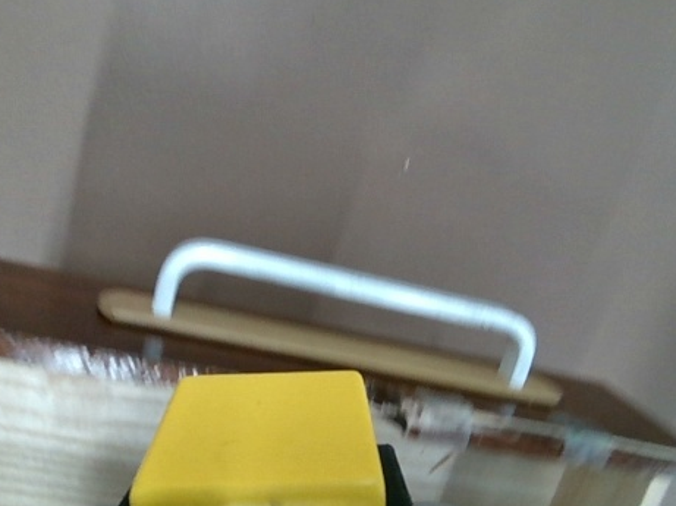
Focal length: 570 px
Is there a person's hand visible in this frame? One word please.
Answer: No
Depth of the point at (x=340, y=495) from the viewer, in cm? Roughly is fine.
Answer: 11 cm
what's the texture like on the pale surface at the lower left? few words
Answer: streaky wood grain
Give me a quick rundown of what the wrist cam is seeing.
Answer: A white bar-shaped handle is mounted on a tan strip with rounded ends, along a dark brown edge with worn, pale wood below it. A yellow block-like piece with some black beside it sticks up from the bottom of the frame, probably part of the gripper. The background is a plain greyish-brown surface, and the image is a bit blurry.
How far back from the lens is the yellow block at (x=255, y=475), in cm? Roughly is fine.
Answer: 11 cm
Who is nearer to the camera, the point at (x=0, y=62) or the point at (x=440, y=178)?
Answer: the point at (x=0, y=62)
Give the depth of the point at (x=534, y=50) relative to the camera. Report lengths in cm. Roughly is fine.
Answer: 37 cm
